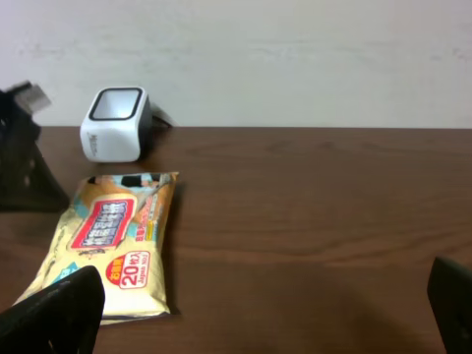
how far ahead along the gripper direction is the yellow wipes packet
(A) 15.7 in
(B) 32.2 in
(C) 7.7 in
C
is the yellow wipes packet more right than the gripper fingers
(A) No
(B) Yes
A
